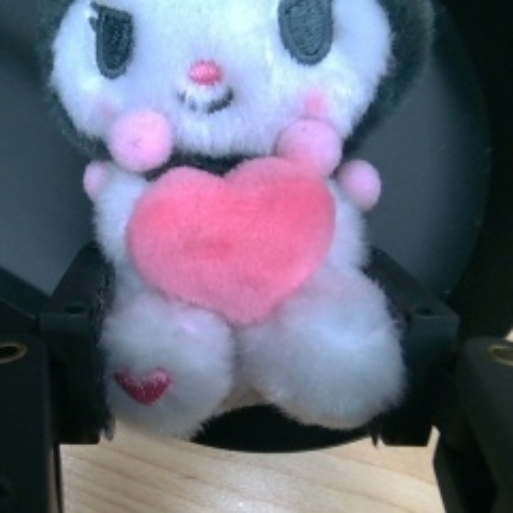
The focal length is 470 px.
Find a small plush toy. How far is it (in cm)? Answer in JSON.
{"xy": [216, 92], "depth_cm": 7.6}
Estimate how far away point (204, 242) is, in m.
0.072
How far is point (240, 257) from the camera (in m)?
0.072
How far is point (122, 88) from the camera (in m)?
0.078
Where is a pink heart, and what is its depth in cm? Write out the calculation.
Location: (229, 236)
Opposite edges: (148, 191), (318, 267)
Apparent size = √((318 - 148)² + (267 - 191)²) = 186 px
Actual size ≈ 3.0 cm
Depth = focal length · actual size / apparent size = 470 · 3.0 / 186 = 7.6 cm
